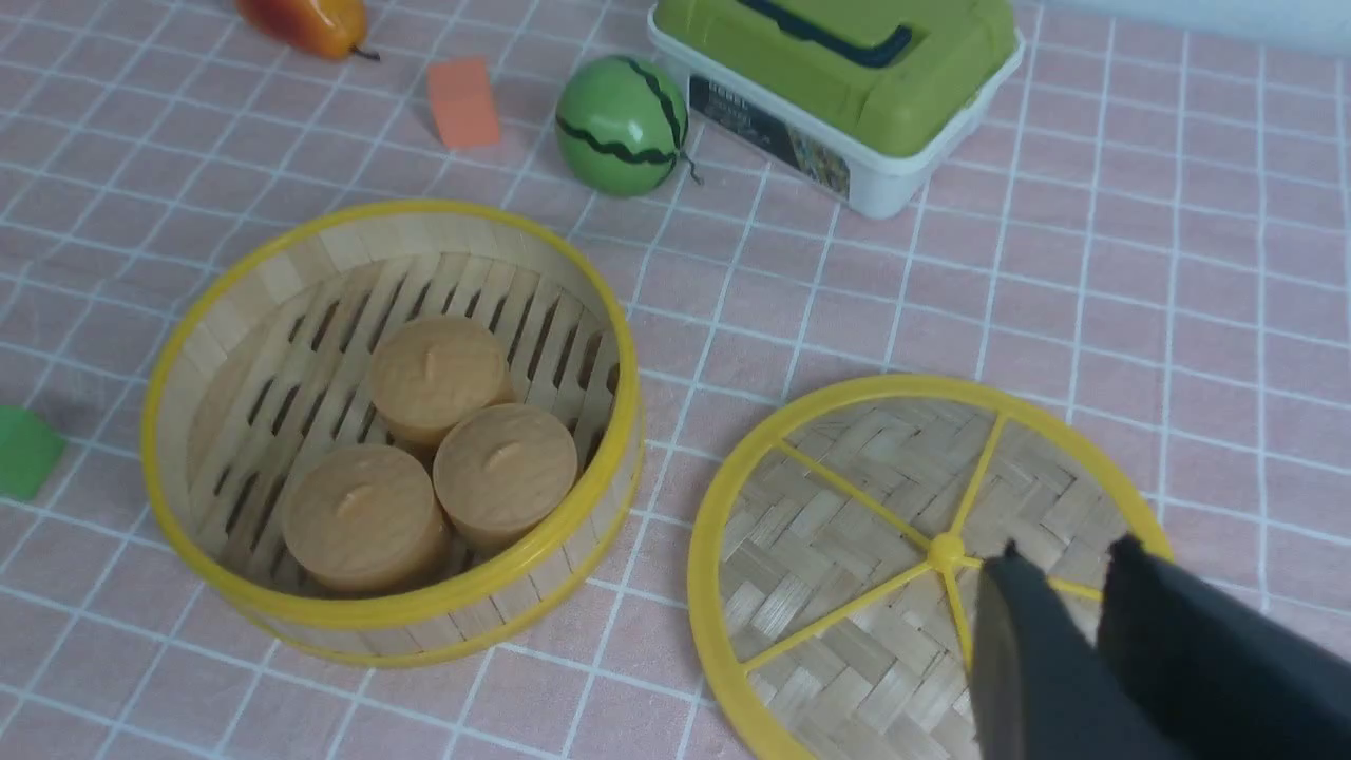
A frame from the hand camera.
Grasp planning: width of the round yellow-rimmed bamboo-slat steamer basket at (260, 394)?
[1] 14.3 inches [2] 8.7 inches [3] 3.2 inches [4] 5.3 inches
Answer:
[2] 8.7 inches
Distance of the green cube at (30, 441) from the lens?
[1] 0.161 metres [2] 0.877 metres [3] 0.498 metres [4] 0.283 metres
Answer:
[3] 0.498 metres
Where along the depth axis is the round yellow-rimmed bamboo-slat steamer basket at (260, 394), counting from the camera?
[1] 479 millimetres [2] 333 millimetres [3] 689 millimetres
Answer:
[1] 479 millimetres
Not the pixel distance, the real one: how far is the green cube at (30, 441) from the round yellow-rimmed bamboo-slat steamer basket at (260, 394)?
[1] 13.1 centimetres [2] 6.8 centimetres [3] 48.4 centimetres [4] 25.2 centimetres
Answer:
[1] 13.1 centimetres
